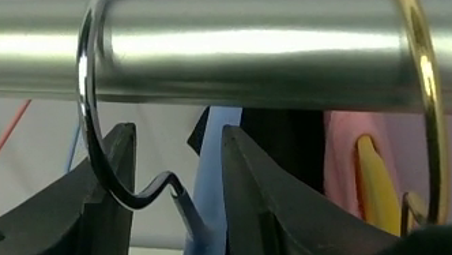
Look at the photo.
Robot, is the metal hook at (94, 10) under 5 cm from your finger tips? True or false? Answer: false
